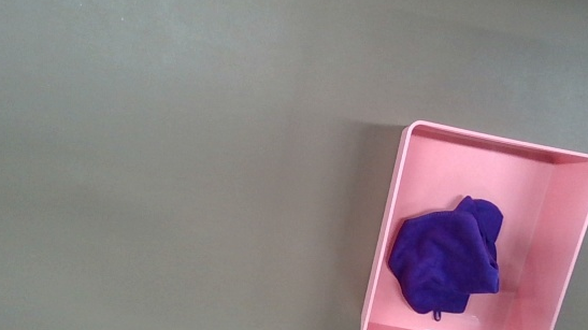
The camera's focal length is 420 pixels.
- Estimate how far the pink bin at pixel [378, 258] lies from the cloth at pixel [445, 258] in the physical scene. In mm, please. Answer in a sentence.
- The Euclidean distance from the cloth at pixel [445, 258] to the pink bin at pixel [378, 258] measures 111 mm.
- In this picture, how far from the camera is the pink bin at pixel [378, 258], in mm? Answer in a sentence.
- From the lens, the pink bin at pixel [378, 258] is about 524 mm away.
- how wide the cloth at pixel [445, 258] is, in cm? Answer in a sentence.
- The physical width of the cloth at pixel [445, 258] comes out to 14.8 cm.
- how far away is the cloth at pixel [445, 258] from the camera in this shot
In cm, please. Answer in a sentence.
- In camera coordinates, the cloth at pixel [445, 258] has a depth of 57.6 cm.
